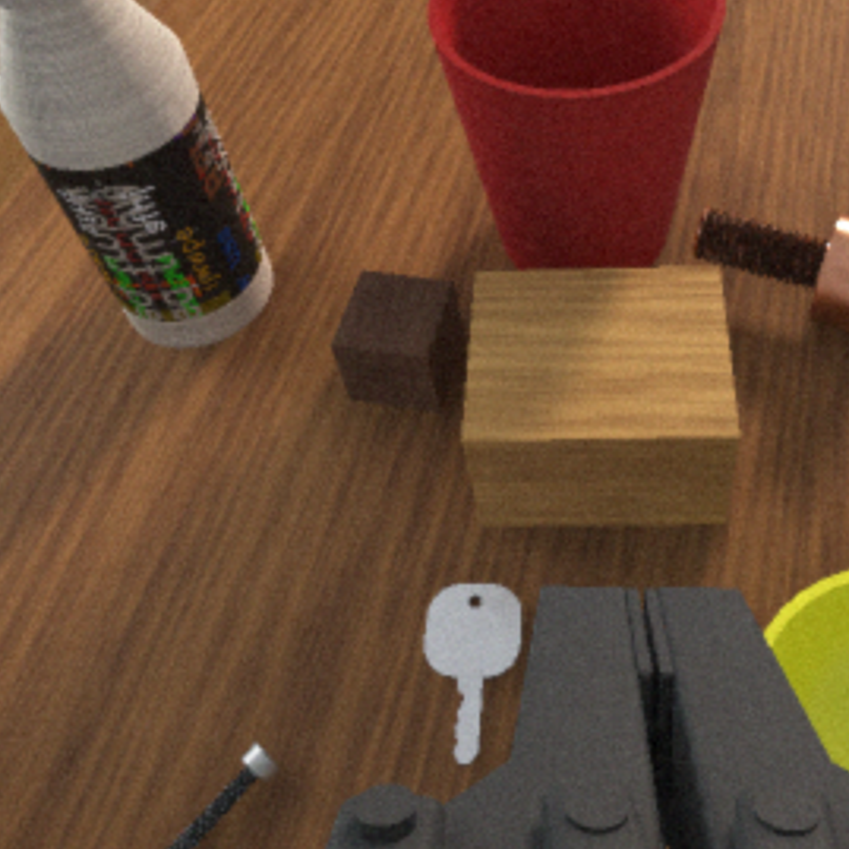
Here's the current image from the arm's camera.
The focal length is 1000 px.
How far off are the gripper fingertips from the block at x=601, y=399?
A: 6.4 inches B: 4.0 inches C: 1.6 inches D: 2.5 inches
A

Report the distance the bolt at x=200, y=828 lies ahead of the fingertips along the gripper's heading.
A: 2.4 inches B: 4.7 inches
B

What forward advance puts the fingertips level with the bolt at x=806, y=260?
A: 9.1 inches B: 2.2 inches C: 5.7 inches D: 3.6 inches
A

